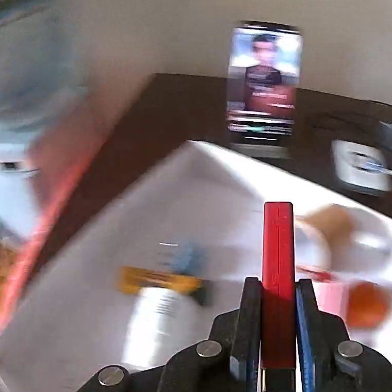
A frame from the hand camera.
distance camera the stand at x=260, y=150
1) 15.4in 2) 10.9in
1
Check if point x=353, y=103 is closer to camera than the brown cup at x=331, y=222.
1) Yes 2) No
2
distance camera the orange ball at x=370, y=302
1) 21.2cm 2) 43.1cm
1
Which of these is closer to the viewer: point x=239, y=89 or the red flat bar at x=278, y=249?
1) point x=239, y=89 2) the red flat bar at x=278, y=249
2
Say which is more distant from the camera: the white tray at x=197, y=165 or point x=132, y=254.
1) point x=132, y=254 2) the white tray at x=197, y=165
2
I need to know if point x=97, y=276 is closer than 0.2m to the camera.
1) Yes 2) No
2
